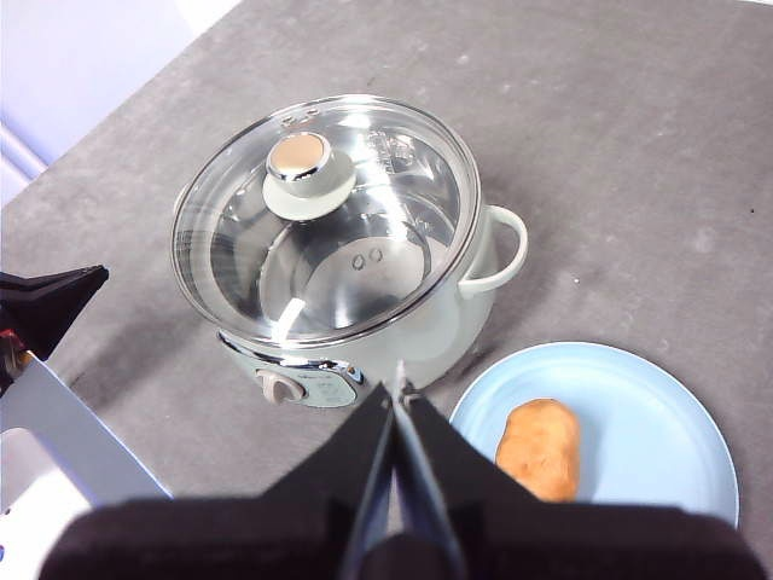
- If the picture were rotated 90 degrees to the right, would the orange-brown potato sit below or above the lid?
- Below.
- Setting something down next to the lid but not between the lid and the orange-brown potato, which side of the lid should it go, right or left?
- Left.
